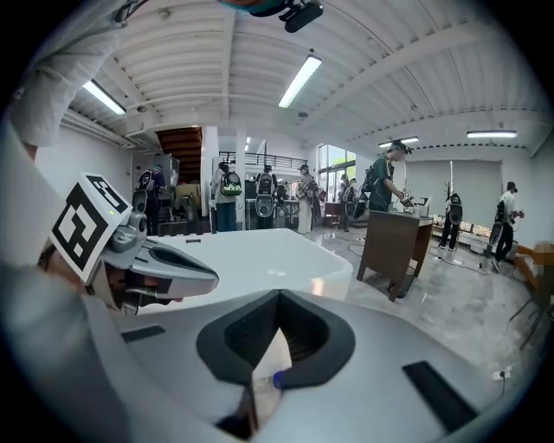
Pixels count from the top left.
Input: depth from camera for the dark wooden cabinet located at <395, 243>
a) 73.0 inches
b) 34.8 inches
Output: b
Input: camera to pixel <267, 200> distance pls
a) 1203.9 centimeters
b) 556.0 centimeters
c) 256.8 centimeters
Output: c
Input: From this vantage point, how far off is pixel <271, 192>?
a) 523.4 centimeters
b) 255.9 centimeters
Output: b
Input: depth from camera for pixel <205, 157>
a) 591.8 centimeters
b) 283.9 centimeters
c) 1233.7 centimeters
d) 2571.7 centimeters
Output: b
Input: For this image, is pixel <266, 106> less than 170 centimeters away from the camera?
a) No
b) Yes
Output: a
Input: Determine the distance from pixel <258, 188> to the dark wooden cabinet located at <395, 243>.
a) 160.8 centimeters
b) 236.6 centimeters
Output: b
